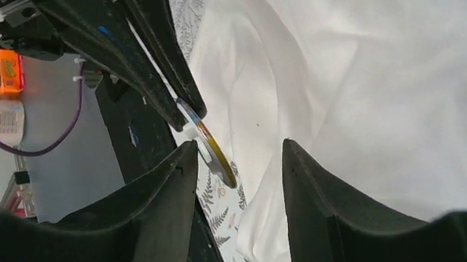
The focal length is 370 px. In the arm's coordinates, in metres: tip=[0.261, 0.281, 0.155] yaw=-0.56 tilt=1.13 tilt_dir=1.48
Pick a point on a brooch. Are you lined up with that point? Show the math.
Brooch: at (208, 143)
Spot straight below the gripper: (239, 147)
Offset right in the picture: about 0.003 m
Offset up in the picture: about 0.002 m
Picture right, in the arm's axes = (cos(yaw), sin(yaw)) = (cos(-0.56), sin(-0.56)) = (0.847, -0.531)
Picture up, in the arm's axes = (-sin(yaw), cos(yaw)) = (0.531, 0.847)
Move = offset right * picture right + offset up * picture up = 0.003 * (0.847, -0.531) + 0.002 * (0.531, 0.847) = (0.004, 0.000) m
New position = tip + move = (0.261, 0.281) + (0.004, 0.000) = (0.265, 0.281) m
Distance to move = sqrt(0.004^2 + 0.000^2) = 0.004 m
Lined up (within 0.02 m)? 0.004 < 0.02, so yes
